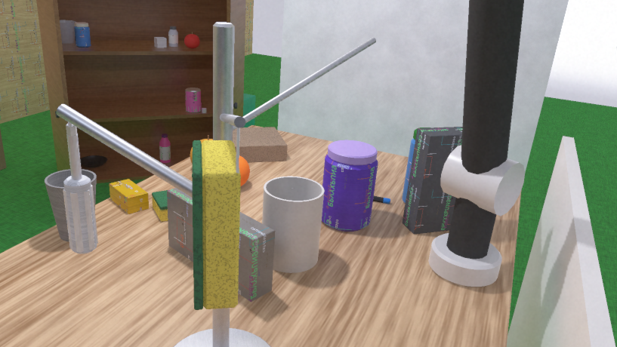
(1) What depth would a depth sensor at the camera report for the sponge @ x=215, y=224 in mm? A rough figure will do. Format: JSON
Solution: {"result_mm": 311}
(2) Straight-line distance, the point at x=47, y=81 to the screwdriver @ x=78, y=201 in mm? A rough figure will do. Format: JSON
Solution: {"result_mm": 1862}
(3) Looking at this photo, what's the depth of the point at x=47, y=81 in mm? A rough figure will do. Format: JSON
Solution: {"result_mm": 2085}
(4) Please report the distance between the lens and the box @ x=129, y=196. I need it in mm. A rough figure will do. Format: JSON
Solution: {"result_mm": 809}
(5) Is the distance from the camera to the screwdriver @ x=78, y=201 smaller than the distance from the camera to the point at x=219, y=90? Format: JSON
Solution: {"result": false}
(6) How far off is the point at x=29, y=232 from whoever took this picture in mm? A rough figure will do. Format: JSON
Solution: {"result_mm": 1941}
